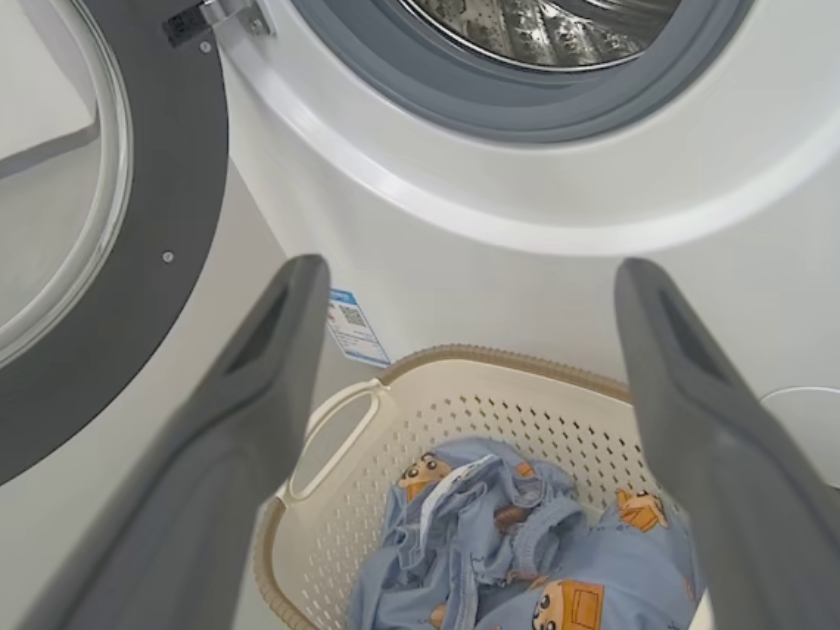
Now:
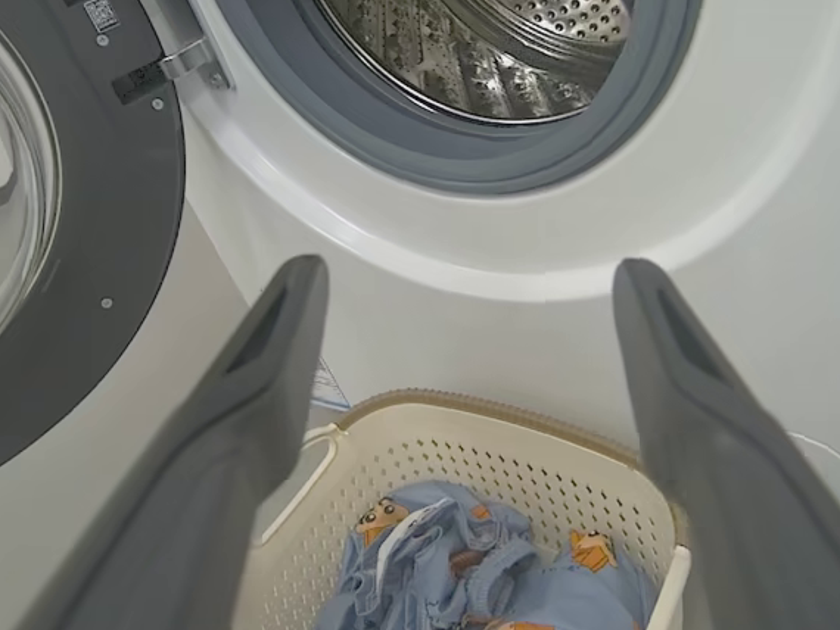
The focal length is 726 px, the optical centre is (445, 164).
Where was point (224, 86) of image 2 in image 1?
[264, 32]
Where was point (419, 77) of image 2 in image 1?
[462, 26]
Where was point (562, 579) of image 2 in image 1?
[610, 538]
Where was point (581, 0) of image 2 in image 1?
out of view
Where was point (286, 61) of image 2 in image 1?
[328, 5]
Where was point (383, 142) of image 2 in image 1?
[429, 89]
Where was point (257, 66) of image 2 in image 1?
[298, 12]
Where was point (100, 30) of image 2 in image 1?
out of view
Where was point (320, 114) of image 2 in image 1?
[363, 60]
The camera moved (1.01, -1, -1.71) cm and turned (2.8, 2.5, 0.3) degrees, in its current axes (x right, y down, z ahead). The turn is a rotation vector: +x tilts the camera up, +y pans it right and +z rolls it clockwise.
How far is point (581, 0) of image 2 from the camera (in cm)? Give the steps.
Same point in image 1: out of view, so can't triangulate
Depth by eye: about 67.5 cm
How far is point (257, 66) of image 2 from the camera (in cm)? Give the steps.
Same point in image 1: (298, 12)
Lens distortion: small
Corrected for the turn = (298, 12) rotated by (-2.8, -2.5, -0.3) degrees = (265, 48)
Shift in y = 48 - 66 = -18 px
Pixels from centre = 48 - 164 = -116 px
Depth = (focal length * move down - pixels from centre * move ahead) / shift = (726 * (-1) - (-116) * (-1.71)) / (-18) = (-726 - 198.36) / (-18) = -924.36 / (-18) = 51.4 cm
